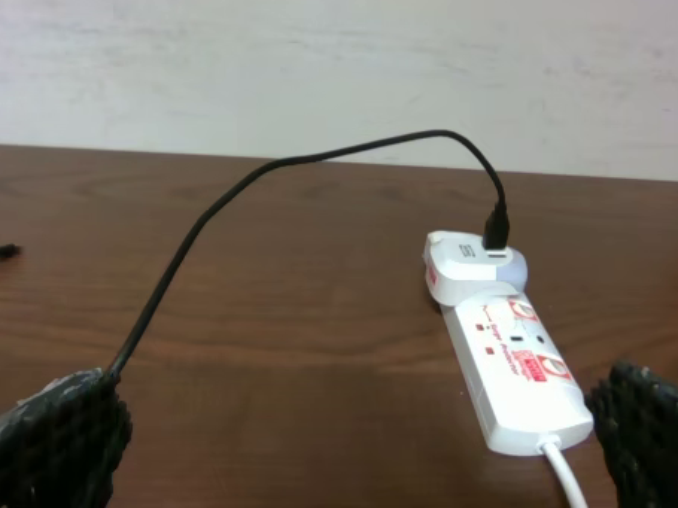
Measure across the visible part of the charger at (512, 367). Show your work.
Real size ≈ 6.0 cm
Opposite edges: (466, 385), (558, 350)
Size in pixels = √((558 − 466)² + (385 − 350)²) = 98 px
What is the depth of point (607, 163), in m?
0.63
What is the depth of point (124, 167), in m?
0.56
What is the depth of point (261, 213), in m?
0.48
